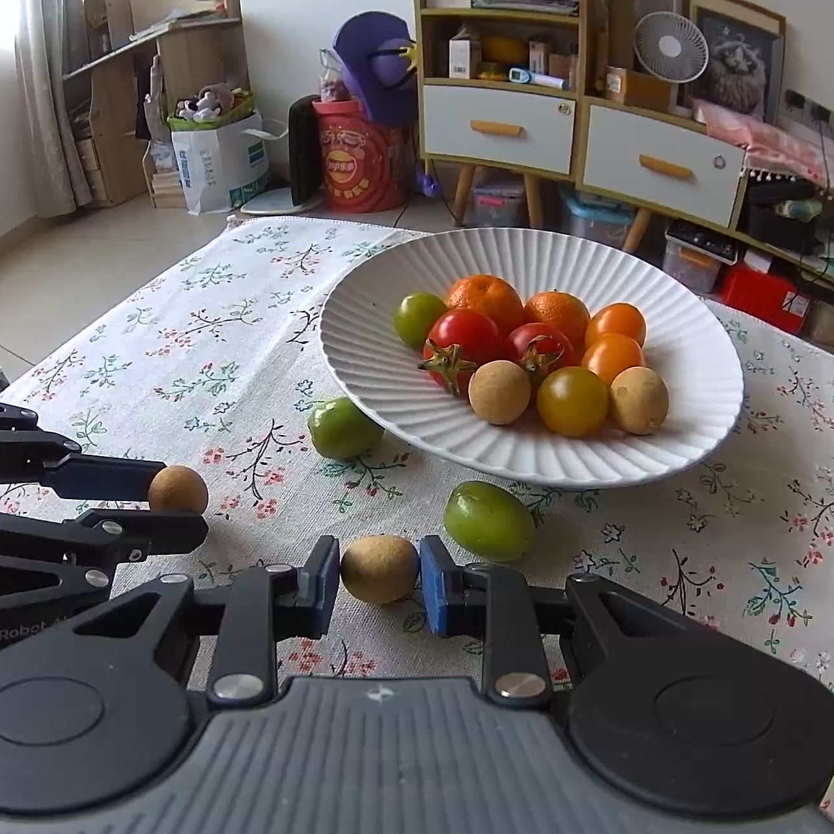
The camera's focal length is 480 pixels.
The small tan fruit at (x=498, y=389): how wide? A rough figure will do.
24 mm.
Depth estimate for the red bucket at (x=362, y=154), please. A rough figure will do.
1136 mm.
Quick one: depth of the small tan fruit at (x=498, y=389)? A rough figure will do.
179 mm.
